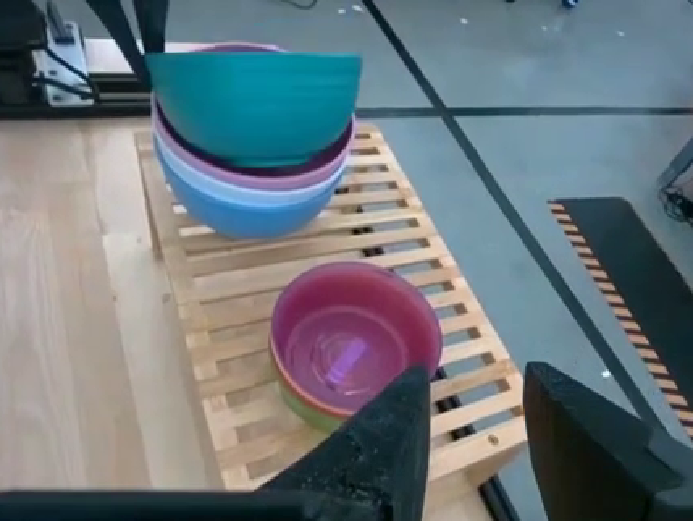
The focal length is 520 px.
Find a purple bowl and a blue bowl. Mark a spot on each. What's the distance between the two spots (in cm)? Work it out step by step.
Purple bowl: pixel (298, 177), depth: about 37.7 cm
Blue bowl: pixel (257, 104), depth: about 33.0 cm
Offset across the image: about 3.9 cm
Depth offset = 37.7 - 33.0 = 4.7 cm
Straight-line distance = sqrt(offset across the image^2 + depth offset^2) = sqrt(3.9^2 + 4.7^2) = 6.1 cm
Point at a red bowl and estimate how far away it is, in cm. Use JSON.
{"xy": [354, 324], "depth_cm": 40.4}
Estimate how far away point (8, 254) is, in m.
0.56
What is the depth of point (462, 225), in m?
2.05
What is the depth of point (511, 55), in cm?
304.4
